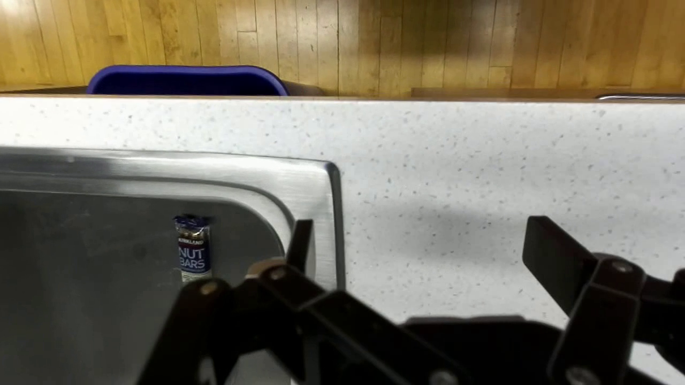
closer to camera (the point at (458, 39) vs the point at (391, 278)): the point at (391, 278)
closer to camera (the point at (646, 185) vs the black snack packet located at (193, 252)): the point at (646, 185)
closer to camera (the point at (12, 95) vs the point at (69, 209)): the point at (12, 95)
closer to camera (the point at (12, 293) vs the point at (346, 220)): the point at (346, 220)
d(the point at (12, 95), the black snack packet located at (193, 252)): 23 cm
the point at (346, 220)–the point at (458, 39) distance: 88 cm
